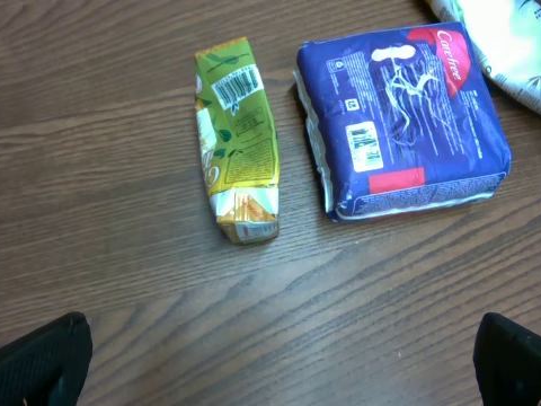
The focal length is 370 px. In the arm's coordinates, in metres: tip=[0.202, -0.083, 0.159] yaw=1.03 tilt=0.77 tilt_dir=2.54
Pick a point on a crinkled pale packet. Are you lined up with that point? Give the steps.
Crinkled pale packet: pixel (537, 61)
Going straight down, the gripper lands at: (259, 324)
Gap right in the image: about 0.215 m
Gap up in the image: about 0.201 m
Image right, in the arm's axes = (cos(yaw), sin(yaw)) = (cos(1.03), sin(1.03)) = (0.515, 0.857)
Image up, in the arm's axes = (-sin(yaw), cos(yaw)) = (-0.857, 0.515)
Move = gap right * image right + gap up * image up = 0.215 * (0.515, 0.857) + 0.201 * (-0.857, 0.515) = (-0.062, 0.288) m
Goal = tip + move = (0.202, -0.083) + (-0.062, 0.288) = (0.140, 0.205) m
Length of the move = sqrt((-0.062)^2 + 0.288^2) = 0.295 m
Lined up (within 0.02 m)? 0.295 >= 0.02, so no
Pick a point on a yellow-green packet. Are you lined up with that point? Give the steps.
Yellow-green packet: pixel (236, 124)
Going straight down, the gripper lands at: (259, 324)
Gap right in the image: about -0.020 m
Gap up in the image: about 0.130 m
Image right, in the arm's axes = (cos(yaw), sin(yaw)) = (cos(1.03), sin(1.03)) = (0.515, 0.857)
Image up, in the arm's axes = (-sin(yaw), cos(yaw)) = (-0.857, 0.515)
Move = gap right * image right + gap up * image up = -0.020 * (0.515, 0.857) + 0.130 * (-0.857, 0.515) = (-0.122, 0.050) m
Goal = tip + move = (0.202, -0.083) + (-0.122, 0.050) = (0.080, -0.033) m
Length of the move = sqrt((-0.122)^2 + 0.050^2) = 0.132 m
Lined up (within 0.02 m)? 0.132 >= 0.02, so no
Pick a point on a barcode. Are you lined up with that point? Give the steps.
Barcode: pixel (241, 84)
Going straight down, the gripper lands at: (259, 324)
Gap right in the image: about -0.017 m
Gap up in the image: about 0.153 m
Image right, in the arm's axes = (cos(yaw), sin(yaw)) = (cos(1.03), sin(1.03)) = (0.515, 0.857)
Image up, in the arm's axes = (-sin(yaw), cos(yaw)) = (-0.857, 0.515)
Move = gap right * image right + gap up * image up = -0.017 * (0.515, 0.857) + 0.153 * (-0.857, 0.515) = (-0.140, 0.064) m
Goal = tip + move = (0.202, -0.083) + (-0.140, 0.064) = (0.062, -0.019) m
Length of the move = sqrt((-0.140)^2 + 0.064^2) = 0.154 m
Lined up (within 0.02 m)? 0.154 >= 0.02, so no
